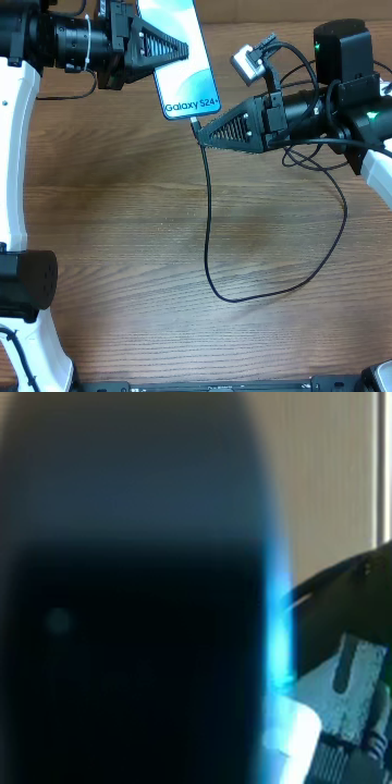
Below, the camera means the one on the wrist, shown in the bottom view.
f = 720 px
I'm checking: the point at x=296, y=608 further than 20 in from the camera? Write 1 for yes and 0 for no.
0
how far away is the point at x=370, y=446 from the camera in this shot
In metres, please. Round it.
Maybe 0.90 m.
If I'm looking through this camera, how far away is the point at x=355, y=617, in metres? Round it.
Roughly 0.23 m from the viewpoint.
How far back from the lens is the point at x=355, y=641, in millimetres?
Roughly 232 mm.
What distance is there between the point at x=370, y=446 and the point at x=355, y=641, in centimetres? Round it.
I get 71 cm.
